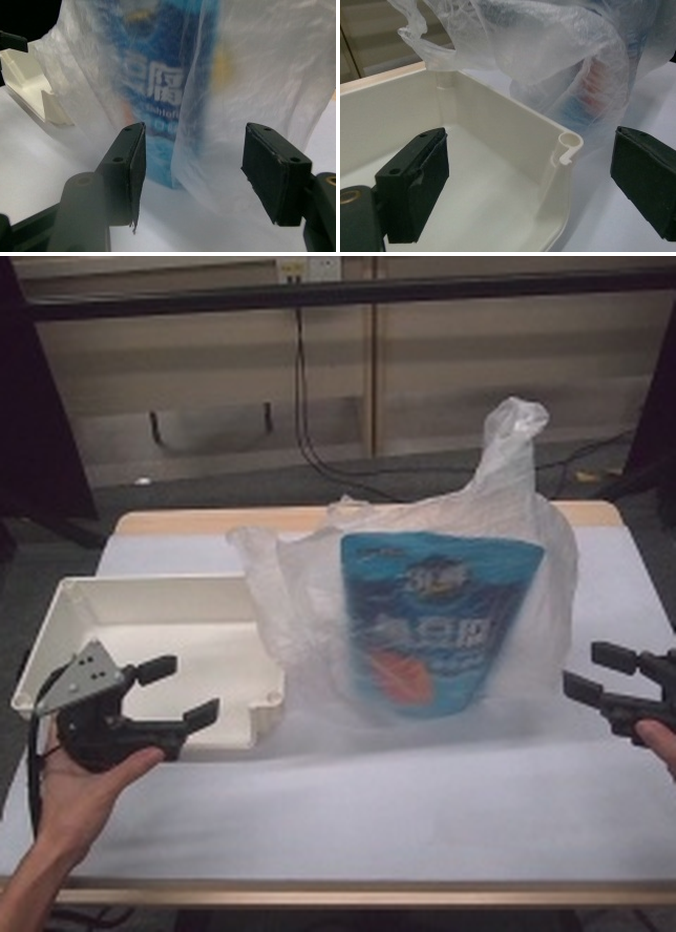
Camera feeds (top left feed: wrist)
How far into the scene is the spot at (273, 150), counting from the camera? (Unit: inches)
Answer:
About 3 in.
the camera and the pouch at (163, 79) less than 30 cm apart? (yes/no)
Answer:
Yes.
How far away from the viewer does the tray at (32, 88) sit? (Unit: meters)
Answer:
About 0.53 m.
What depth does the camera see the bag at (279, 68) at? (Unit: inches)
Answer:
About 6 in.
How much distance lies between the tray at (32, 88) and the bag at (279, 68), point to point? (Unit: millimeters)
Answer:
About 544 mm.
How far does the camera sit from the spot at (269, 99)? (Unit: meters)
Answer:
About 0.17 m.
